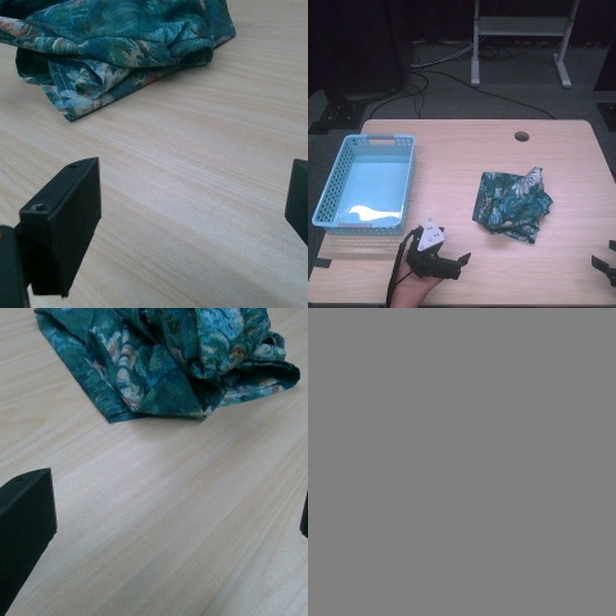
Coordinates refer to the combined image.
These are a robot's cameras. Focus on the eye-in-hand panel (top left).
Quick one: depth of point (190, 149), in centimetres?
17.9 cm
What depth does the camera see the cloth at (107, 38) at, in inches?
8.7 in
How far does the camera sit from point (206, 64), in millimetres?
250 mm
